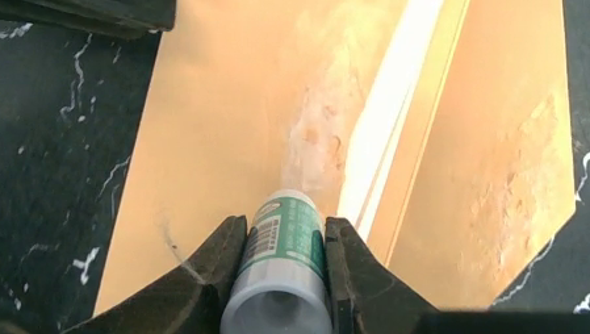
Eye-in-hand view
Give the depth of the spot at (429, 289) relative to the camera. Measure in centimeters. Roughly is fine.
It's about 22 cm away.

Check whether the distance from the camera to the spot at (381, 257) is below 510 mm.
Yes

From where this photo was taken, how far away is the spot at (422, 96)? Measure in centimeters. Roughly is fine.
It's about 22 cm away.

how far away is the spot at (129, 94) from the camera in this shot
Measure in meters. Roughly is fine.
Around 0.23 m.

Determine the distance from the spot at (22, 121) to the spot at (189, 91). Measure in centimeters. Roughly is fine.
7 cm or so.

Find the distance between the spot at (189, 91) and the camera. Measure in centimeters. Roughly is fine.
Roughly 23 cm from the viewpoint.

